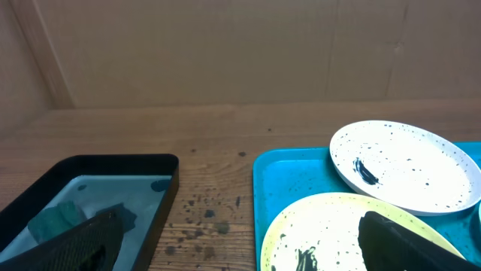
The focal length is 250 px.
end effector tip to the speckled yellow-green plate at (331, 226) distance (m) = 0.226
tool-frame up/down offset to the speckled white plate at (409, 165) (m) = down by 0.122
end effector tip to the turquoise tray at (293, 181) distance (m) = 0.273
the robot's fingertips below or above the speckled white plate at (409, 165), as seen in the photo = below
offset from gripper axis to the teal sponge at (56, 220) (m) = left by 0.224, down by 0.150
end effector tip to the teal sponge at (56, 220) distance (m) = 0.308
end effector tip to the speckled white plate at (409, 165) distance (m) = 0.358
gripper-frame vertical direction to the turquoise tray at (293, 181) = down
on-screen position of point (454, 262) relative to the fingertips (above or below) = below
